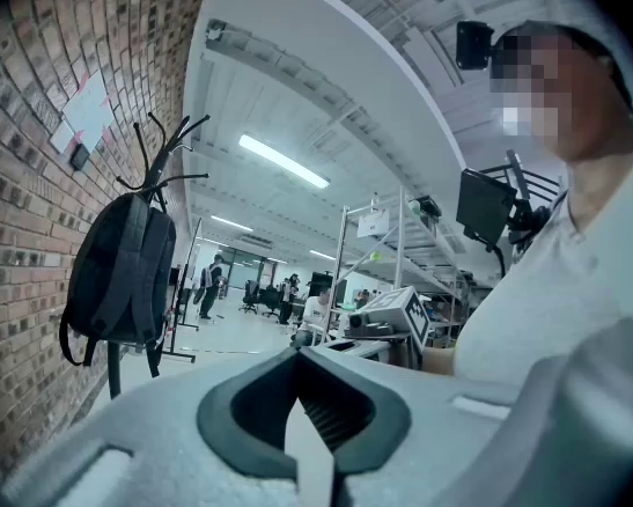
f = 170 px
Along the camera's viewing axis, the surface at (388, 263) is 132 centimeters out.
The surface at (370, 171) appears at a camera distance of 242 centimeters.
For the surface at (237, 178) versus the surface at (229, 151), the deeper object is the surface at (237, 178).
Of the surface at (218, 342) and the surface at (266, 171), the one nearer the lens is the surface at (218, 342).
